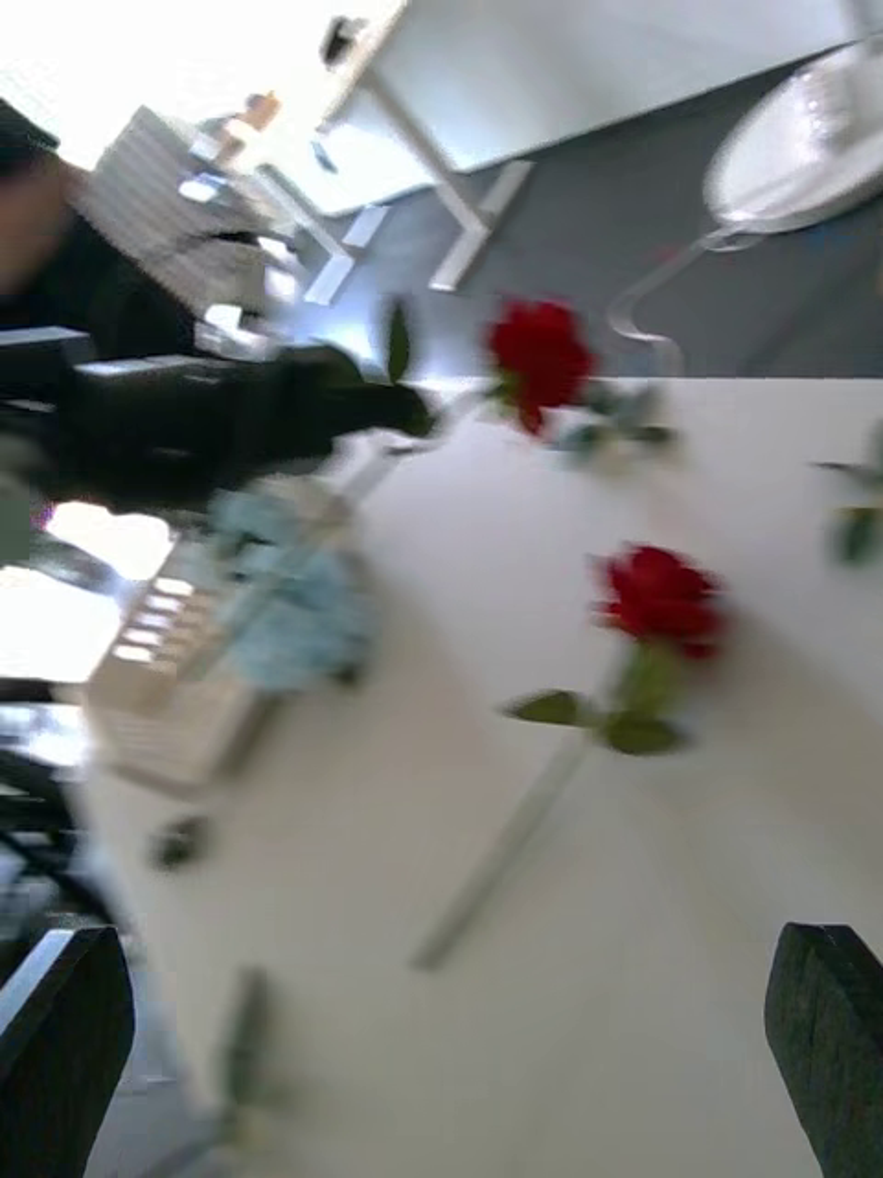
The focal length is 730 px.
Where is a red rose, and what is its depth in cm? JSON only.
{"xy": [547, 354], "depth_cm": 44.3}
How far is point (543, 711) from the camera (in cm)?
53.9
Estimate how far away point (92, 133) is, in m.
3.427
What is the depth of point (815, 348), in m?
1.464
